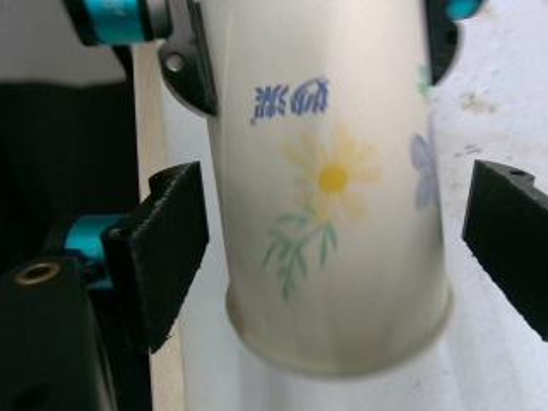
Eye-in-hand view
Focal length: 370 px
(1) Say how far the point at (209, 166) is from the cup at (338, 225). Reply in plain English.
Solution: The segment joining the point at (209, 166) and the cup at (338, 225) has a length of 5.1 in.
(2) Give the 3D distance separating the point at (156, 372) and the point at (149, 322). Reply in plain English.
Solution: The 3D distance between the point at (156, 372) and the point at (149, 322) comes to 3.8 in.
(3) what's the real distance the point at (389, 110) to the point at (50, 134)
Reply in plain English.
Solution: The actual distance between the point at (389, 110) and the point at (50, 134) is close to 12.2 in.
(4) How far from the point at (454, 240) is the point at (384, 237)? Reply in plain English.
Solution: Measured point to point, the point at (384, 237) and the point at (454, 240) are 5.0 in apart.
